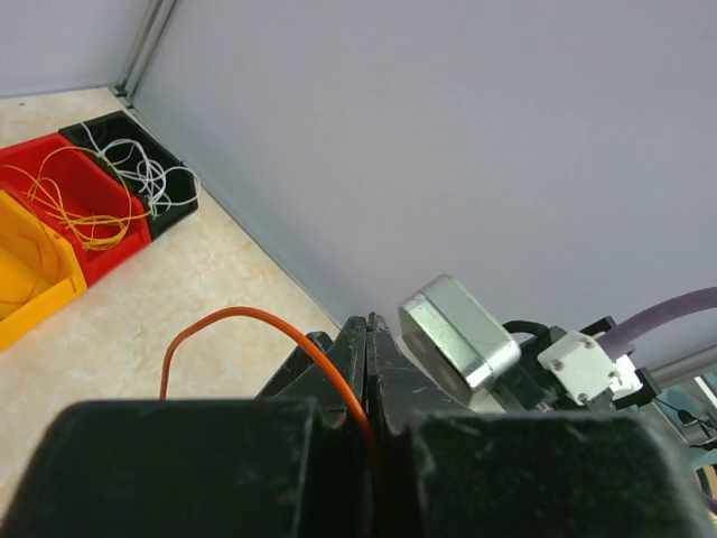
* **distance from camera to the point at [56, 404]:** 481 mm
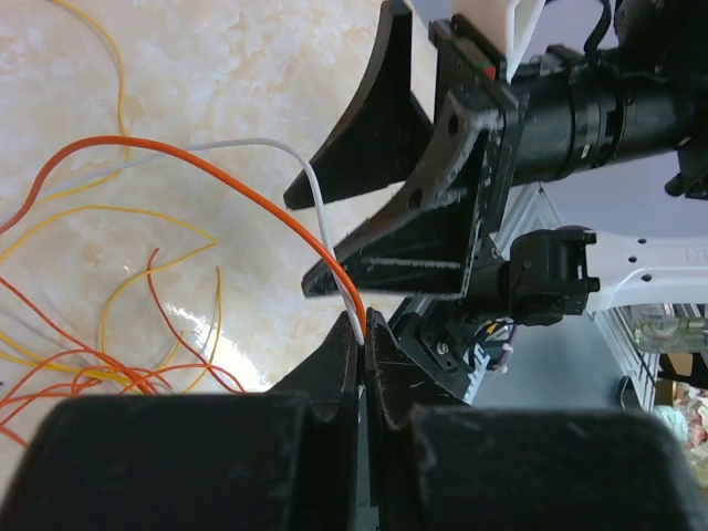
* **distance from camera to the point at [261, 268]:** 354 mm
